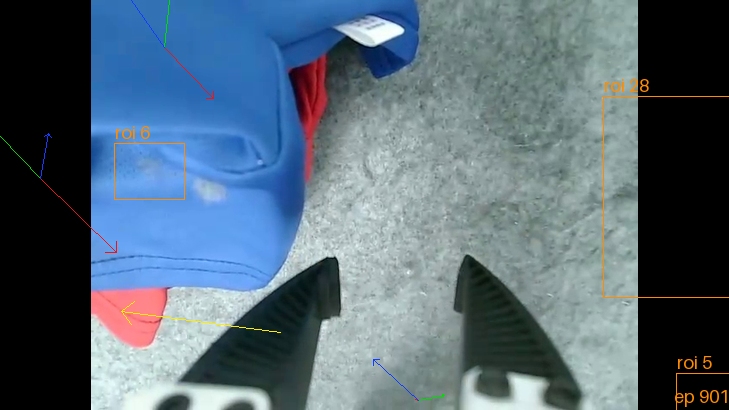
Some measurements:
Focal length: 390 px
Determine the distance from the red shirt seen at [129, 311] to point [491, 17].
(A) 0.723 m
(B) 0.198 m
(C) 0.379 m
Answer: B
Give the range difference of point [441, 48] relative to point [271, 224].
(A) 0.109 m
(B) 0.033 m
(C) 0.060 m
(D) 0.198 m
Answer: C
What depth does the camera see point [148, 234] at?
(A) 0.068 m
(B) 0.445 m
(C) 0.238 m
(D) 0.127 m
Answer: D
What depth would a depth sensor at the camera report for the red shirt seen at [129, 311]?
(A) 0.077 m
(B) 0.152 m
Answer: B
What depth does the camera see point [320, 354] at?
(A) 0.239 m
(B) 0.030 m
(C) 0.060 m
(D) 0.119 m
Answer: A
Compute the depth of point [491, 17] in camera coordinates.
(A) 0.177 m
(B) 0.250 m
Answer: A
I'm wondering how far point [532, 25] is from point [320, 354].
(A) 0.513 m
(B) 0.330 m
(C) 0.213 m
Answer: C
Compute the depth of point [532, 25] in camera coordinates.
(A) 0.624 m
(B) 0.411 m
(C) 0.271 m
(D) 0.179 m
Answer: D
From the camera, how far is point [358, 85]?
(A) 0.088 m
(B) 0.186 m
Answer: B
